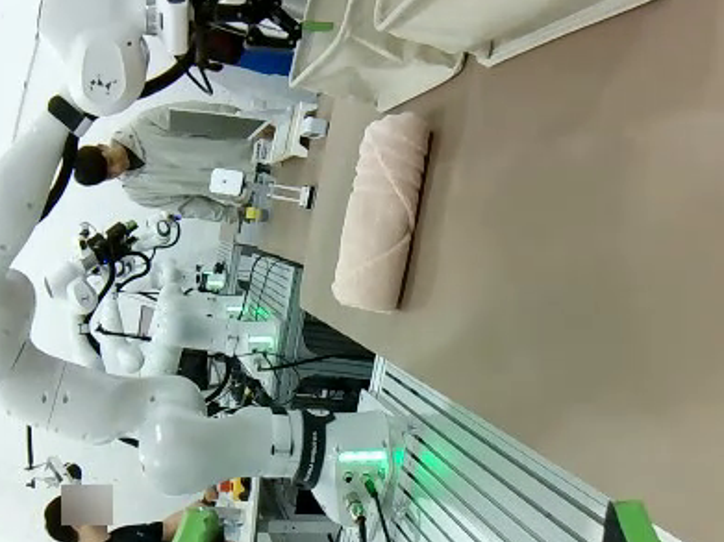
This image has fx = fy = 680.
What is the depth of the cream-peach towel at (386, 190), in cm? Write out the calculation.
True size ≈ 21.3 cm
Edges: (363, 310), (401, 113)
Size in pixels = √((401 − 363)² + (310 − 113)²) = 201 px
Distance from the camera = focal length × true size / size in pixels = 680 × 21.3 / 201 = 72.1 cm
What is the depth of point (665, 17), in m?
0.38
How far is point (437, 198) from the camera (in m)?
0.67
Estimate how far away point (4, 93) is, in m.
4.12
